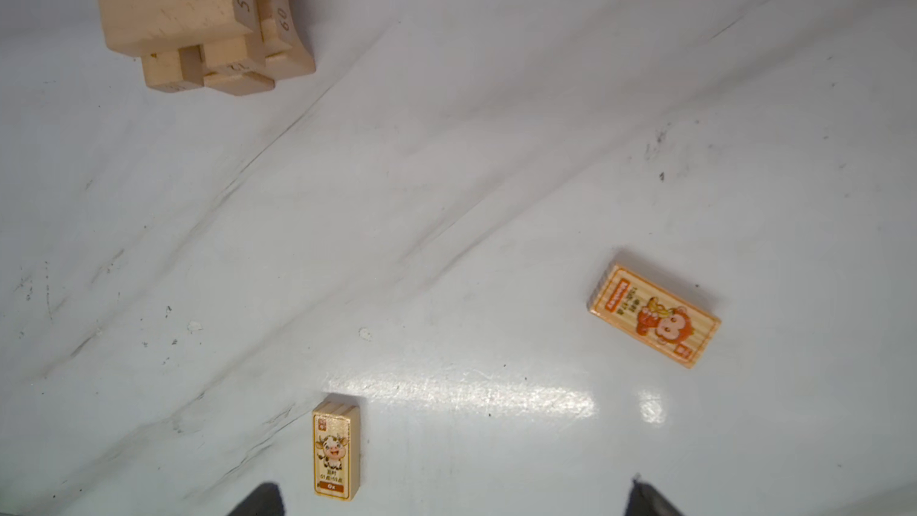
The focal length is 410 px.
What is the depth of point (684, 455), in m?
0.238
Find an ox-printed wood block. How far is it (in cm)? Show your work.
Position in the image: (335, 446)
Endpoints: (312, 447), (360, 447)
Size in the image = 360 - 312 = 48 px
True size ≈ 3.3 cm
Distance from the camera = focal length * true size / size in the image = 410 * 3.3 / 48 = 28.2 cm
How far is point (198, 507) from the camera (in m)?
0.333
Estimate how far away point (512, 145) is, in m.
0.232
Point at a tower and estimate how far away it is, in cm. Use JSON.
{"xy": [199, 6], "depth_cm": 18.2}
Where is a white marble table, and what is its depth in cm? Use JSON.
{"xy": [514, 182], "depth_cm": 23.6}
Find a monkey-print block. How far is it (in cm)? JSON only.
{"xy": [653, 316], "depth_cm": 21.6}
